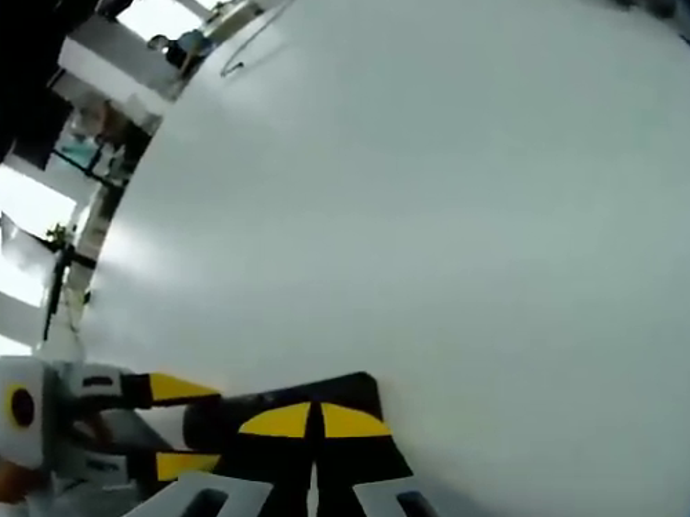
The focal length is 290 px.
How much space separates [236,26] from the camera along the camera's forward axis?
245.5 centimetres

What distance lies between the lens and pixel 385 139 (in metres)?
0.189

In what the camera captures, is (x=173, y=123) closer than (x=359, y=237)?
No

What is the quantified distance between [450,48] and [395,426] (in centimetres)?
27.6

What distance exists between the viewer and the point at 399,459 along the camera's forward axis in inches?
2.65

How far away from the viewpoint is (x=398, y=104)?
0.647 feet

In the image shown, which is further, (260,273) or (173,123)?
(173,123)

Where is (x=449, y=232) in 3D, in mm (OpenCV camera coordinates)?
(53, -13, 142)

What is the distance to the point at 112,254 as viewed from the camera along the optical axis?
502 mm

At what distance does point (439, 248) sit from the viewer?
14.1cm

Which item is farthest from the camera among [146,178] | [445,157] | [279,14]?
[279,14]

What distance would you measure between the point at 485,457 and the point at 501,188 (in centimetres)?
12.7

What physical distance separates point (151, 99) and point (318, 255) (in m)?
4.153

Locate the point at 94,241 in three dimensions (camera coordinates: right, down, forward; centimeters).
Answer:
(-190.7, -14.2, 163.6)

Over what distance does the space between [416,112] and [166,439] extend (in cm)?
33.7

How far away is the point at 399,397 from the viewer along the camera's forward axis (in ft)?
0.401

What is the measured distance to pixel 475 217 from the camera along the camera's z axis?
137 mm

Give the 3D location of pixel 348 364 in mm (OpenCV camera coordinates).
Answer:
(3, 54, 142)

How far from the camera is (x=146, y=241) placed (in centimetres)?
37.3

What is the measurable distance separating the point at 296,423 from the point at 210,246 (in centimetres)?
21.6

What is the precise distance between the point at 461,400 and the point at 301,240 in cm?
13.7

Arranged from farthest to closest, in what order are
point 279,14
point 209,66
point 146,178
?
point 209,66 > point 279,14 > point 146,178
